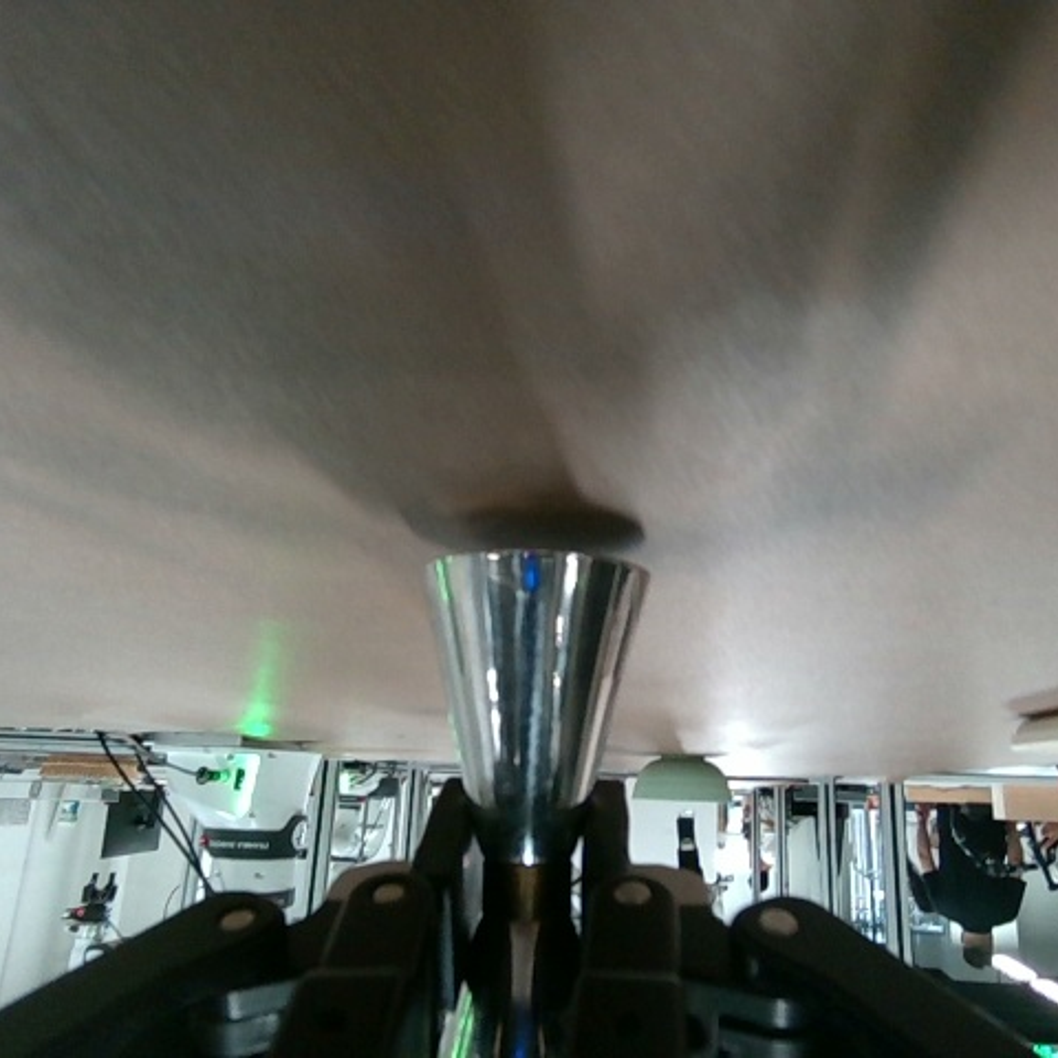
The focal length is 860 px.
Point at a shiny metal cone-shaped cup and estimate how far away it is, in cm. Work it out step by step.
Location: (530, 622)
Edges: (538, 552), (538, 862)
Span in the image = 862 − 552 = 310 px
Real span ≈ 5.0 cm
Distance = focal length × real span ÷ span in the image = 860 × 5.0 ÷ 310 = 13.9 cm
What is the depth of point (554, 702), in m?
0.13
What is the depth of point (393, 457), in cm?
11.8
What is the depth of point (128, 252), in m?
0.07
